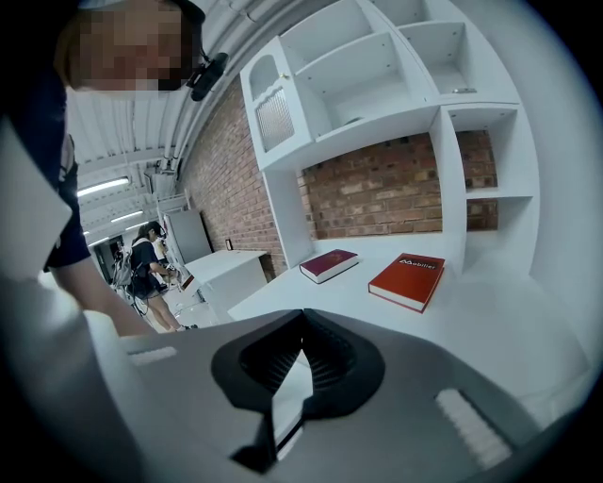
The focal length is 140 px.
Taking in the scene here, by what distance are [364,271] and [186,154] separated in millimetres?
3101

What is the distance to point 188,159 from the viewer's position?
6.041 feet

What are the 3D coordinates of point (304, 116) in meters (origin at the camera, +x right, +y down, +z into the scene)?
(0.001, -0.424, 0.403)

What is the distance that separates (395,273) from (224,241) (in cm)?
194.7

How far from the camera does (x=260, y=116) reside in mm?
509

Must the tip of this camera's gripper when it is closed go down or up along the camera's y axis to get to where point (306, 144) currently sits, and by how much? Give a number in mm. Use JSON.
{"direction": "up", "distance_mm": 379}

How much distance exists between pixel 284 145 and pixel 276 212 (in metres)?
0.298

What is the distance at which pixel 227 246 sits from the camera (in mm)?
1722

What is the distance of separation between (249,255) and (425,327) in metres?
1.308

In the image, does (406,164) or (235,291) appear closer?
(406,164)

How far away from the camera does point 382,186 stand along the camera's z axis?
0.613 metres

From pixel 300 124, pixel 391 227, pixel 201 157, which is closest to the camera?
pixel 300 124

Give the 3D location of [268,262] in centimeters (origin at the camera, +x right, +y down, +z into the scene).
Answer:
(-33.9, 22.4, 132.8)

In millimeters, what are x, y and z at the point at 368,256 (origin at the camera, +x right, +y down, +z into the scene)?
(302, 79, 634)

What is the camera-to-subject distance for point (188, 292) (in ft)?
4.302

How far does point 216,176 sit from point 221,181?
0.154 m

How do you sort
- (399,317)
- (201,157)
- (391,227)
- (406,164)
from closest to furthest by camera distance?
(399,317) < (406,164) < (391,227) < (201,157)

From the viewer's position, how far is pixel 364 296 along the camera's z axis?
39.6 cm

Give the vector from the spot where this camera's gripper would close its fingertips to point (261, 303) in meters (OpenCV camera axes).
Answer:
(-0.155, 0.188, 0.391)

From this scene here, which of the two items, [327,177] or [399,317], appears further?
[327,177]

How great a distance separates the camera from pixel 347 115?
51.7 centimetres

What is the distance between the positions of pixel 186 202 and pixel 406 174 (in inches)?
134.40

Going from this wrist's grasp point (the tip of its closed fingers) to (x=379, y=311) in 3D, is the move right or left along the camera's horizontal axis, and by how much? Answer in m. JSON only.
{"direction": "right", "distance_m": 0.201}

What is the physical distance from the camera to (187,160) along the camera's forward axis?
1898mm

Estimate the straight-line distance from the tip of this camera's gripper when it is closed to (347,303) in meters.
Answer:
0.345

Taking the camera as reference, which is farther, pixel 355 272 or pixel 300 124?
pixel 355 272

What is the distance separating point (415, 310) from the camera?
0.914 ft
